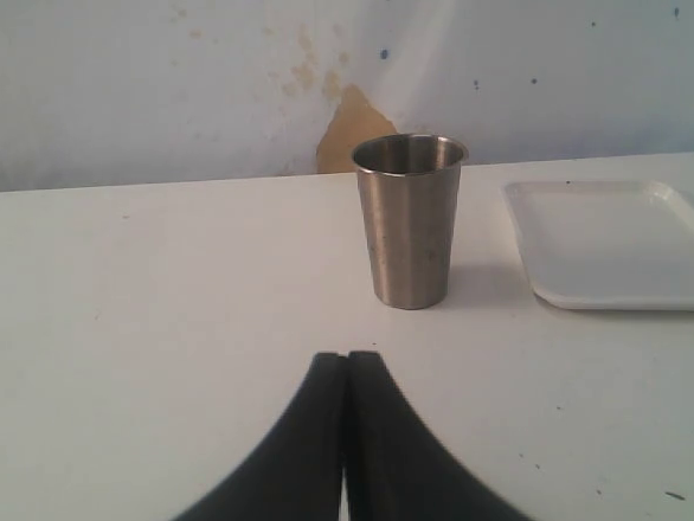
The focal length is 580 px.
Pick the nearer of the surface at x=70, y=46 and the tray @ x=604, y=246. The closer one is the tray @ x=604, y=246.
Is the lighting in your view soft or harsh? Soft, with only faint shadows.
please estimate depth for the steel tumbler @ x=409, y=220 Its depth is about 42.3cm.
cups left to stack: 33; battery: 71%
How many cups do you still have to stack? I still have 33 cups left to stack.
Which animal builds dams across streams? The beaver.
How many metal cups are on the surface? Just one.
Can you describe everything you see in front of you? I see a white surface with an empty-looking steel tumbler standing on it and a shallow white tray to its right. Behind them is a pale wall with brownish stains and a few dark spots. The dark tips of my gripper show at the bottom of the view.
